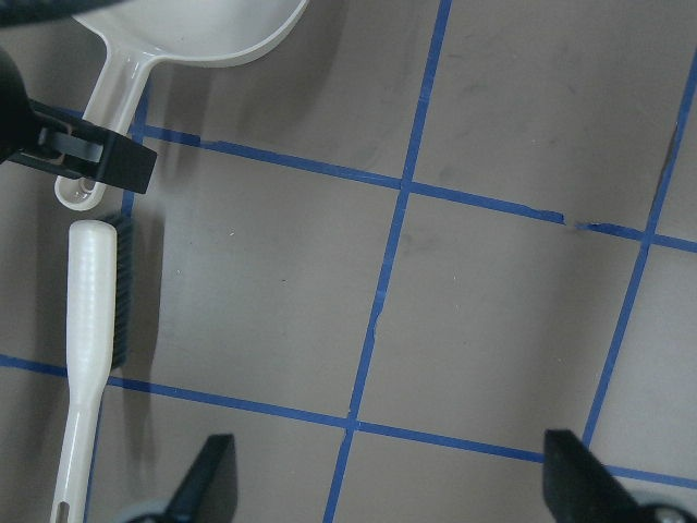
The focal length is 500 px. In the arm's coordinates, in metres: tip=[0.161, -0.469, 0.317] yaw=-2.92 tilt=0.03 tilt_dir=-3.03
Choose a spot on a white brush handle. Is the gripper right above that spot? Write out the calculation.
White brush handle: at (93, 239)
Spot straight below the gripper: (355, 290)
Offset right in the picture ≈ -0.212 m
Offset up in the picture ≈ 0.056 m
Picture right, in the arm's axes = (cos(yaw), sin(yaw)) = (cos(-2.92), sin(-2.92)) = (-0.976, -0.220)
Picture up, in the arm's axes = (-sin(yaw), cos(yaw)) = (0.220, -0.976)
Move = offset right × picture right + offset up × picture up = -0.212 × (-0.976, -0.220) + 0.056 × (0.220, -0.976) = (0.219, -0.008) m
Target = tip + move = (0.161, -0.469) + (0.219, -0.008) = (0.380, -0.477) m
Length of the move = √(0.219² + (-0.008)²) = 0.219 m
Lined up (within 0.02 m)? 0.219 ≥ 0.02, so no
